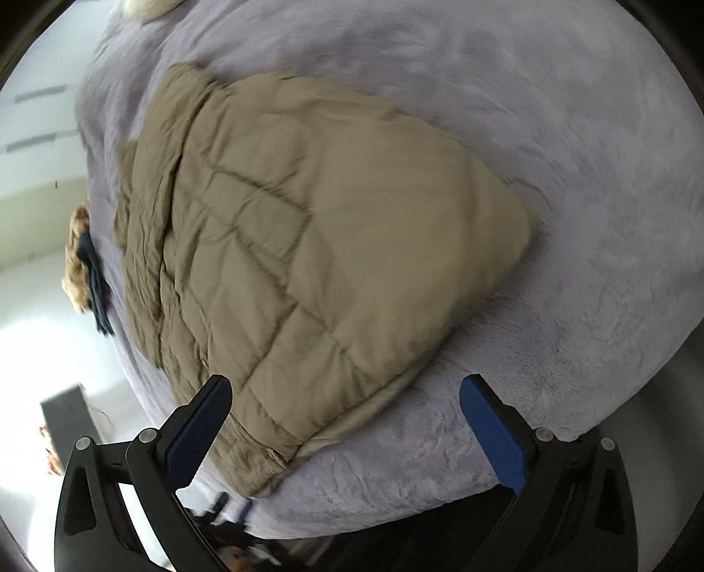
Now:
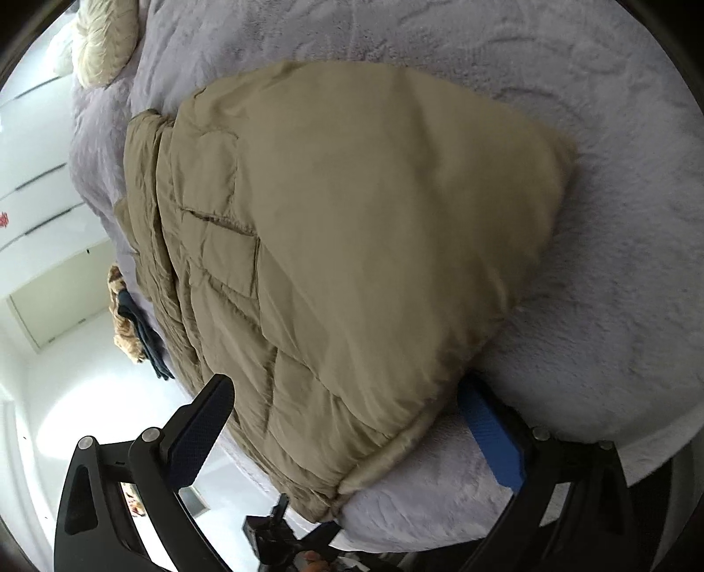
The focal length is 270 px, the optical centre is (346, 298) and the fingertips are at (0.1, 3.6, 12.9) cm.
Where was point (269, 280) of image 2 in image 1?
[314, 250]
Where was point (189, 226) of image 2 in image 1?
[227, 186]
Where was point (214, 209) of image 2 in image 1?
[272, 179]
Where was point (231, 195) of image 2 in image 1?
[293, 175]
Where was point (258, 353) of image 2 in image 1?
[276, 308]
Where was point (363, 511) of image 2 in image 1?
[311, 479]
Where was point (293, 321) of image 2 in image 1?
[326, 285]
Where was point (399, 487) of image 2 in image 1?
[362, 445]
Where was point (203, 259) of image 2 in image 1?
[241, 217]
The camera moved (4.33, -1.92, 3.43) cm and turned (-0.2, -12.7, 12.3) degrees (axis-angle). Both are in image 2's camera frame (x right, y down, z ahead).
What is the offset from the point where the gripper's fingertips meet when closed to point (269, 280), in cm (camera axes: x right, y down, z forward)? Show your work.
In image 1: (314, 250)
Lens distortion: small
With the camera's turn undone = (314, 250) rotated by (0.2, 12.7, -12.3) degrees = (364, 251)
Shift in x = 364 - 269 = 95 px
Pixels from centre = 364 - 346 = 18 px
Depth = (focal length · move right - pixels from centre · move ahead) / shift = (270 · 4.33 - 18 · 3.43) / 95 = (1169.1 - 61.74) / 95 = 1107.36 / 95 = 11.7 cm
Right of the camera ≈ -3.5 cm
Down from the camera ≈ -0.8 cm
From the fingertips = (right, down, depth) - fingertips = (-3.5, -0.8, 11.7) - (0.1, 3.6, 12.9) = (-3.6, -4.4, -1.2) cm
Between the fingers? no
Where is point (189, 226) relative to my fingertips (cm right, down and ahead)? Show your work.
In image 1: (227, 186)
Lens distortion: large, but it has little effect on this depth
With the camera's turn undone = (227, 186) rotated by (0.2, 12.7, -12.3) degrees = (274, 213)
Shift in x = 274 - 189 = 85 px
Pixels from centre = 274 - 346 = -72 px
Depth = (focal length · move right - pixels from centre · move ahead) / shift = (270 · 4.33 - (-72) · 3.43) / 85 = (1169.1 - (-246.96)) / 85 = 1416.06 / 85 = 16.7 cm
Right of the camera ≈ -11.4 cm
Down from the camera ≈ -5.2 cm
From the fingertips = (right, down, depth) - fingertips = (-11.4, -5.2, 16.7) - (0.1, 3.6, 12.9) = (-11.5, -8.8, 3.8) cm
Between the fingers? no
